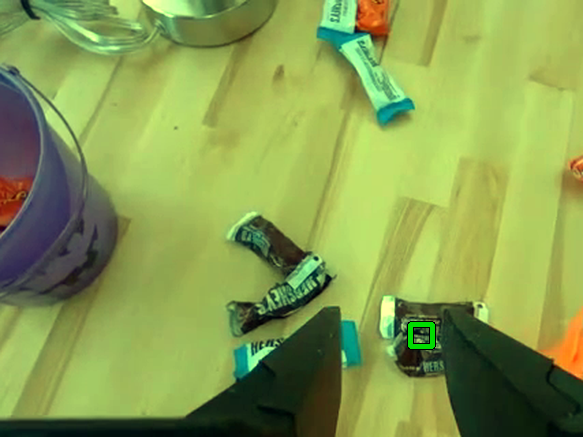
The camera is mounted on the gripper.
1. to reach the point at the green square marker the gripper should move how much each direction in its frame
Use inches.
right by 1.5 inches, then down by 4.3 inches, then forward by 7.0 inches
